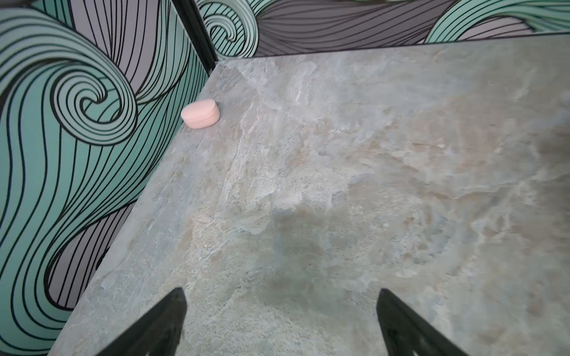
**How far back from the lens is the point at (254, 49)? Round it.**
Roughly 0.45 metres from the viewpoint.

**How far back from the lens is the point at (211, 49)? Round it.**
Roughly 0.46 metres from the viewpoint.

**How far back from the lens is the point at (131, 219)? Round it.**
Roughly 0.27 metres from the viewpoint.

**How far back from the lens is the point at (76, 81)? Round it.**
Roughly 0.25 metres from the viewpoint.

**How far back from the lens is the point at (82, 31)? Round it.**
Roughly 0.25 metres from the viewpoint.

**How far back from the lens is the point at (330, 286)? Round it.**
Roughly 0.19 metres from the viewpoint.

